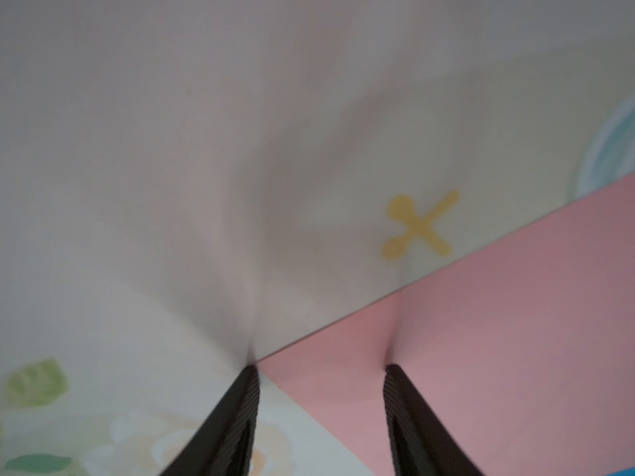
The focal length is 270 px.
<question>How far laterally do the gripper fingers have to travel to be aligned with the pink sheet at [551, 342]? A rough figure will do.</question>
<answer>right by 3 in</answer>
